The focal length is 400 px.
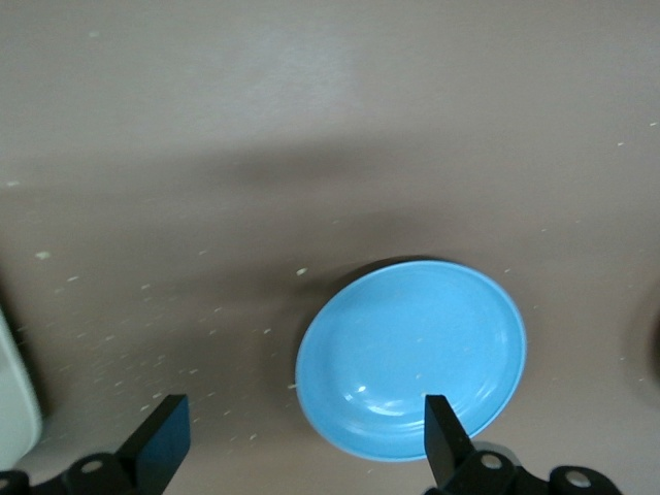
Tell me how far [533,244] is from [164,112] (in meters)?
0.311

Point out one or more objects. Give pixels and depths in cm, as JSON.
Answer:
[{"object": "blue plate", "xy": [414, 356], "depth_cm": 35.7}]

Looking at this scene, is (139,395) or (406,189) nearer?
(406,189)

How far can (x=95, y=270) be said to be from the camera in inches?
12.25

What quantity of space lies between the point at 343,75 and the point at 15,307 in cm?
31.1

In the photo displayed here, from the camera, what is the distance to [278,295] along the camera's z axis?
33.3cm

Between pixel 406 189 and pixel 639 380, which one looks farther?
pixel 639 380

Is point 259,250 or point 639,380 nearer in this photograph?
point 259,250

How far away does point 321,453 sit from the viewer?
391 millimetres

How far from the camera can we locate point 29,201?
29.0 centimetres

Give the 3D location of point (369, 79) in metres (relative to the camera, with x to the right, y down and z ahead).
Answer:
(0.026, -0.124, 0.286)

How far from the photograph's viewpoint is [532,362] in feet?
1.250

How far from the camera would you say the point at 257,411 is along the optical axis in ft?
1.209

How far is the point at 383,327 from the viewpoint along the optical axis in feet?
1.128

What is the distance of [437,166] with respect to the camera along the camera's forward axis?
311mm

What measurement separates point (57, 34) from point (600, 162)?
410mm

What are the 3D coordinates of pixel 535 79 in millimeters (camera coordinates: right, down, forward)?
(152, -129, 298)

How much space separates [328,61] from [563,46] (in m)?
0.175
